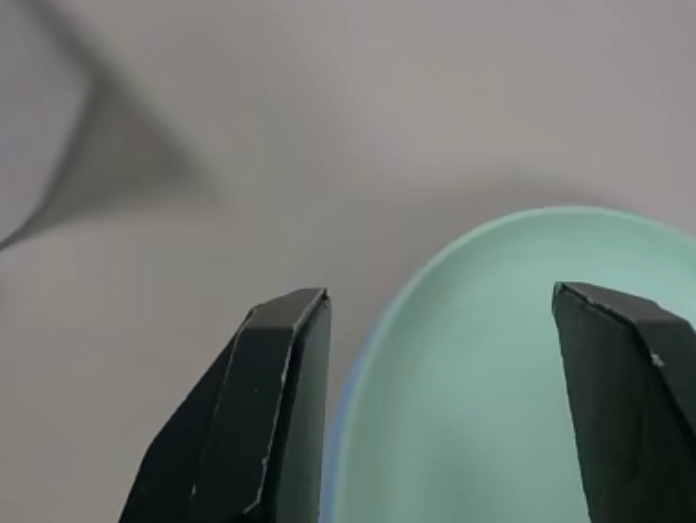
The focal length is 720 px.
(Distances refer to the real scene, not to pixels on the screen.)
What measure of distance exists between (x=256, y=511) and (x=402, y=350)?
0.126m

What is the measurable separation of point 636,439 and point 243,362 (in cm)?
4.1

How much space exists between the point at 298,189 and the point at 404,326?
56mm

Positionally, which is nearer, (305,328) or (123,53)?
(305,328)

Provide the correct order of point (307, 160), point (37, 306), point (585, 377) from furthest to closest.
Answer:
point (307, 160) → point (37, 306) → point (585, 377)

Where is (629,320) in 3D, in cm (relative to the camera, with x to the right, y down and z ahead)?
(3.1, 0.6, 7.8)

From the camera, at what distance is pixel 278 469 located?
0.214ft

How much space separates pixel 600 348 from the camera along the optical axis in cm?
8.4

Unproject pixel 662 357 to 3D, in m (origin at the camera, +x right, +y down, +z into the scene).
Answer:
(0.032, 0.010, 0.073)

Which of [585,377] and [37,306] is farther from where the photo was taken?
[37,306]

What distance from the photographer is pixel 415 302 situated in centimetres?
19.1

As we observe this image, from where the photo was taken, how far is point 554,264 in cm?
22.5

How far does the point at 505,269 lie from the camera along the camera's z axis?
8.53 inches

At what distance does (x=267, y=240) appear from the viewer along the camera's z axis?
0.663 feet

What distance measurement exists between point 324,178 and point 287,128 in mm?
20

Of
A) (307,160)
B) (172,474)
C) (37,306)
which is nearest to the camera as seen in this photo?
(172,474)

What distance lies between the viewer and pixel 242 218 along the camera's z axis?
0.667ft

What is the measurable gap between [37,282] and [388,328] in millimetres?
86

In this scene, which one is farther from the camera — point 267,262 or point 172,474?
point 267,262

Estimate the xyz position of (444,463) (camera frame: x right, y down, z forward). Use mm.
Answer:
(24, 49, 177)

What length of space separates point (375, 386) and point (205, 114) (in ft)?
0.321

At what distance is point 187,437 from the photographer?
6.8 cm

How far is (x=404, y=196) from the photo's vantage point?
0.227m
